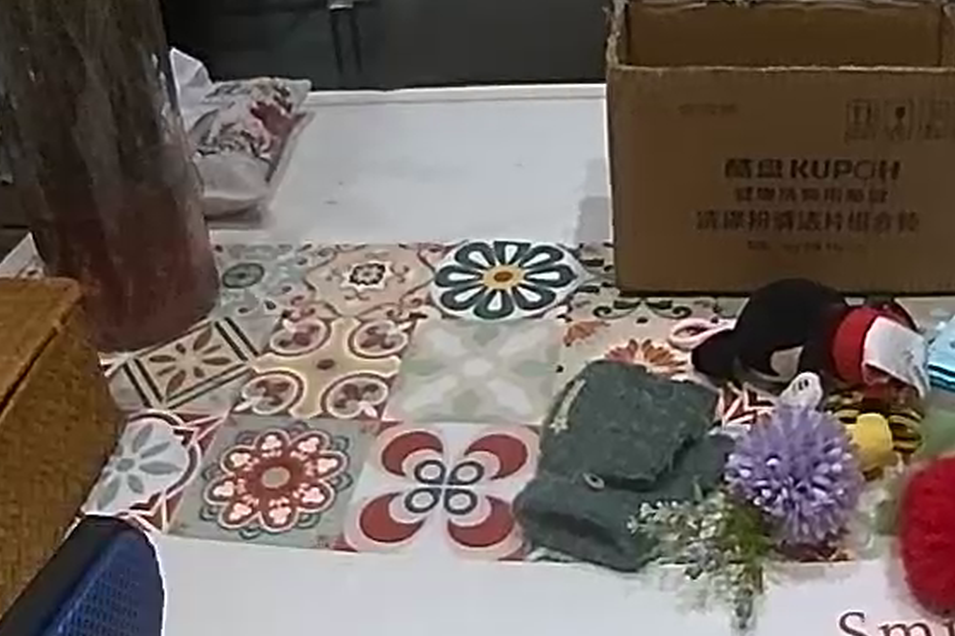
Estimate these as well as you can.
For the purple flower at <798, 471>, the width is 5.9 cm.
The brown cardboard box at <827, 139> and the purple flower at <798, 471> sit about 21.7 cm from each other.
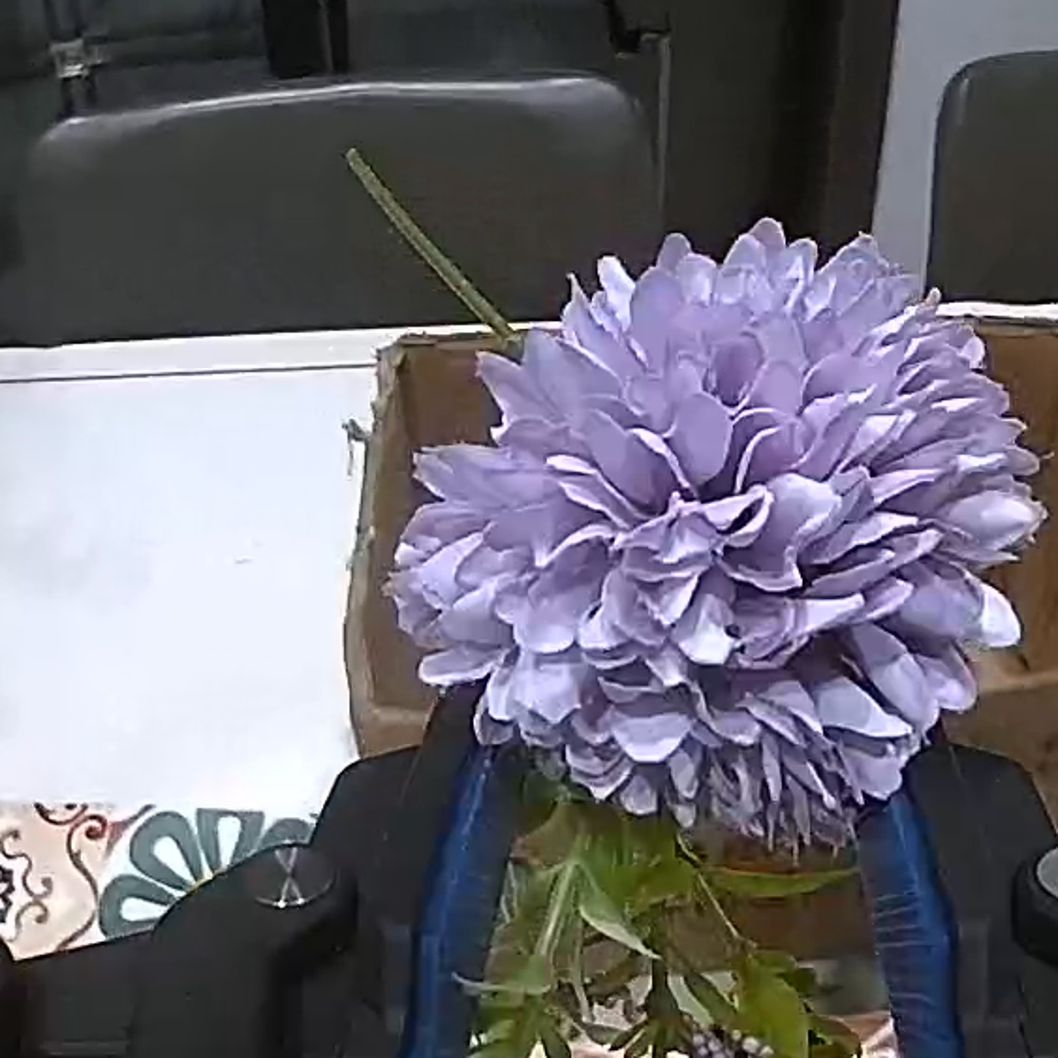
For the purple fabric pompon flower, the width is 4.6 cm.
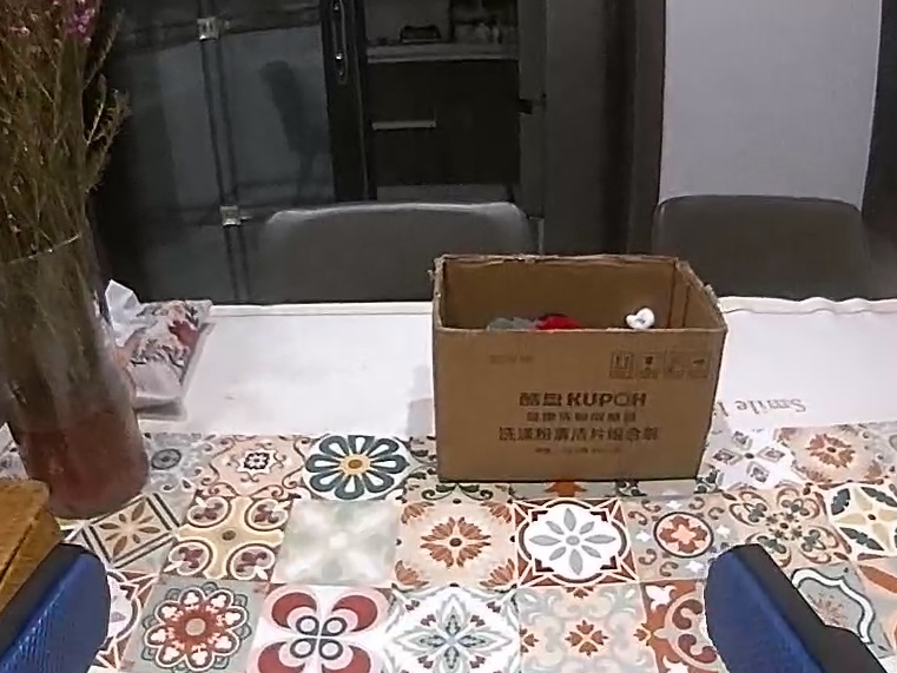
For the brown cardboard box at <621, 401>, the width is 22.8 cm.
